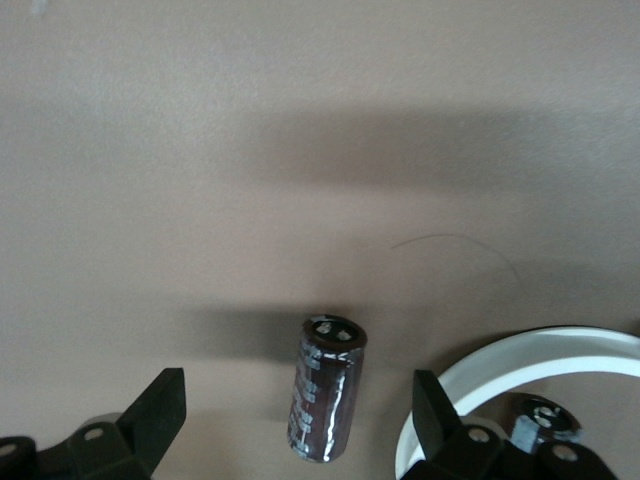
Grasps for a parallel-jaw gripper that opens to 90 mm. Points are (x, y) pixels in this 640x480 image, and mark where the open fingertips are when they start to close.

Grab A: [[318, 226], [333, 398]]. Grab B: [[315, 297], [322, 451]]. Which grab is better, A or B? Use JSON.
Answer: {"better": "B", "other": "finger_hits_object"}

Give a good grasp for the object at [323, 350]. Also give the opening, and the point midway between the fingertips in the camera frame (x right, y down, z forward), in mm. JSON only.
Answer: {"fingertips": [[272, 373], [377, 387]], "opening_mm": 52, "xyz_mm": [1, 66, 190]}

